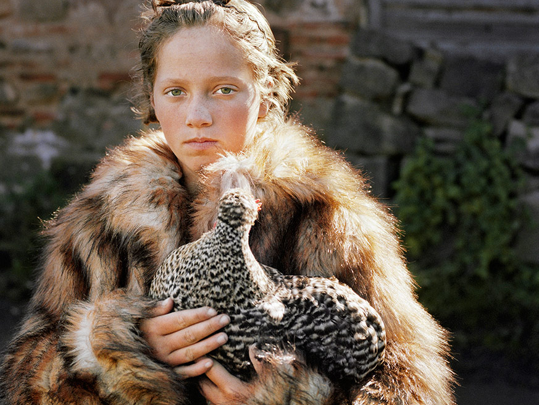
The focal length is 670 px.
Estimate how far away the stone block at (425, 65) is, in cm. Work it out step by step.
Endpoints: (432, 48), (419, 86)
Real span: about 30.6 cm
Apparent span = sqrt((432 - 419)^2 + (86 - 48)^2) = 40 px
Distance = focal length * real span / apparent span = 670 * 30.6 / 40 = 512.5 cm
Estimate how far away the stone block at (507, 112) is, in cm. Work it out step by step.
Endpoints: (517, 95), (494, 132)
Real span: about 30.8 cm
Apparent span = sqrt((517 - 494)^2 + (132 - 95)^2) = 44 px
Distance = focal length * real span / apparent span = 670 * 30.8 / 44 = 469.0 cm
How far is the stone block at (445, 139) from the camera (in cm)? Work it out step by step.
Endpoints: (422, 133), (462, 135)
Real span: about 29.8 cm
Apparent span = sqrt((462 - 422)^2 + (135 - 133)^2) = 40 px
Distance = focal length * real span / apparent span = 670 * 29.8 / 40 = 499.1 cm
